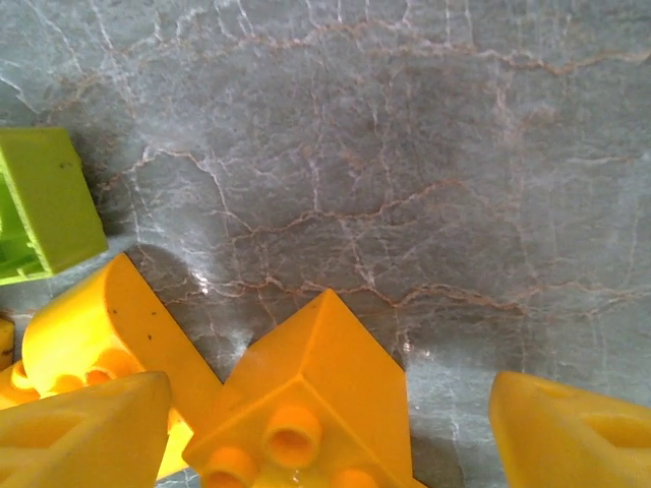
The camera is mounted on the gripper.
Query: What depth does the camera see the spot at pixel <603, 361> at? I need it in millimetres. Just the number.
Result: 97
Query: What depth does the camera see the spot at pixel <103, 120> at? I need it in millimetres. Just the number.
Result: 98
Query: What depth does the camera see the spot at pixel <235, 200> at? I need it in millimetres. Just the number.
Result: 99
Query: What depth does the camera see the spot at pixel <591, 367> at? I need it in millimetres. Just the number.
Result: 98
Query: What depth does the camera see the spot at pixel <156, 468> at? I need it in millimetres. Just the number.
Result: 87
Query: What depth does the camera see the spot at pixel <539, 436> at? I need it in millimetres. Just the number.
Result: 73
Query: Where along the depth axis is the spot at pixel <132, 411>, counting from the camera? I need it in millimetres. Just the number.
Result: 77
